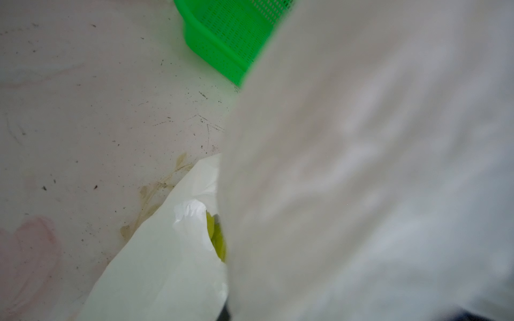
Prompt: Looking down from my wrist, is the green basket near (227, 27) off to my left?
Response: yes

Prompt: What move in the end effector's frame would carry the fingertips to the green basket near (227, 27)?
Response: 5.7 cm to the left, 14.6 cm up, 42.0 cm forward

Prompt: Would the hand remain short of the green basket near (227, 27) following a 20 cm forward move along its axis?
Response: yes

